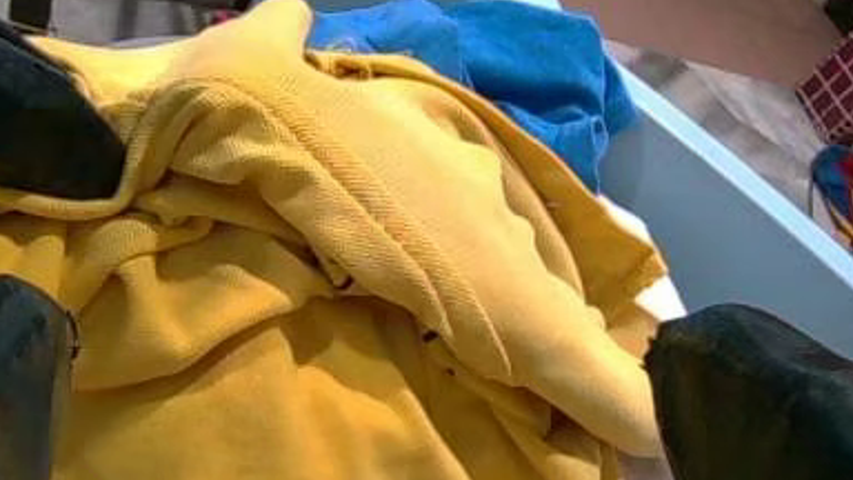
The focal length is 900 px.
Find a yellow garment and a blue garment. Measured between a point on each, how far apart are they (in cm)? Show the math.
Yellow garment: pixel (365, 383), depth ~ 22.5 cm
Blue garment: pixel (536, 61), depth ~ 39.9 cm
Difference in the image plane ~ 15.9 cm
Depth difference = 39.9 - 22.5 = 17.4 cm
Straight-line distance = sqrt(difference in the image plane**2 + depth difference**2) = sqrt(15.9**2 + 17.4**2) = 23.6 cm
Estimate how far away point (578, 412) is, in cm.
25.0
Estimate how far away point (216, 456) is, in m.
0.214
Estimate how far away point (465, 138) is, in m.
0.279
